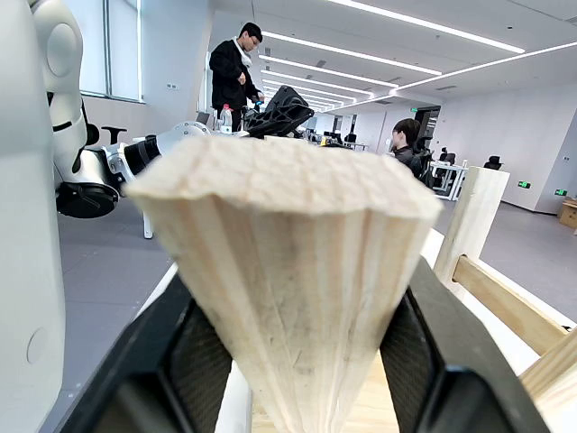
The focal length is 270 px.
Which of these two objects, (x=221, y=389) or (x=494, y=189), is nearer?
(x=221, y=389)

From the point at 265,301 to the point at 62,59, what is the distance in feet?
0.932

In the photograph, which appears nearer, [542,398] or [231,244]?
[231,244]

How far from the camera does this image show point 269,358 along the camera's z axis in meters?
0.070

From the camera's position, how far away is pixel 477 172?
26.6cm

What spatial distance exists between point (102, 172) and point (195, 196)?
384mm

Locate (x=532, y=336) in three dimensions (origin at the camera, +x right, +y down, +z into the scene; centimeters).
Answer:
(18.5, 8.5, 21.8)

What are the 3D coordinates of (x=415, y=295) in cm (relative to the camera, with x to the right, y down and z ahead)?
(2.5, 1.5, 6.0)

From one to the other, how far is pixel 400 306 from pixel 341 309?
0.57 inches

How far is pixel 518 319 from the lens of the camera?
0.758ft

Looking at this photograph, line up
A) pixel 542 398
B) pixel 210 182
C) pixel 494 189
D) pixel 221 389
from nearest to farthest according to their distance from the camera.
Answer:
pixel 210 182 → pixel 221 389 → pixel 542 398 → pixel 494 189

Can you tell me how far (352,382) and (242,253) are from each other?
0.056 meters

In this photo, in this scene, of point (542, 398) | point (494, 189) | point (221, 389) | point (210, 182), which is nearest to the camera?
point (210, 182)

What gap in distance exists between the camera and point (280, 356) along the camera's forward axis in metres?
0.069

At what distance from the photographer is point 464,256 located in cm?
28.4

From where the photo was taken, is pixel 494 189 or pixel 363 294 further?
pixel 494 189

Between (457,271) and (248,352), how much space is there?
0.926ft

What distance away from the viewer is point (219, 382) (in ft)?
0.231

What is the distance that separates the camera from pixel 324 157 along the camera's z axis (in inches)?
2.47

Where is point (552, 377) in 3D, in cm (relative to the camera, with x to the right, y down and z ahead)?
(17.6, 10.4, 18.8)

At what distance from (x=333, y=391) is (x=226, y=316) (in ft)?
0.146

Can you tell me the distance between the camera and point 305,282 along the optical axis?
5.7 cm

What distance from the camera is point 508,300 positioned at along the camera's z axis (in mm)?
241
